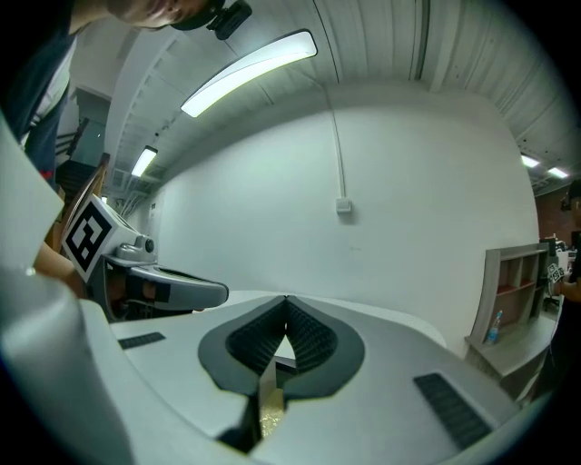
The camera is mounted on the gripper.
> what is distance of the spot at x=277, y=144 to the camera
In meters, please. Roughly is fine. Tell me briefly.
1.11 m or so.
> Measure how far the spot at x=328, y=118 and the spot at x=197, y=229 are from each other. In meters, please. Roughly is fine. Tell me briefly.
Roughly 1.78 m.
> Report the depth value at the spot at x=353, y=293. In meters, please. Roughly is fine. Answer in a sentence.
The spot at x=353, y=293 sits about 0.77 m away.
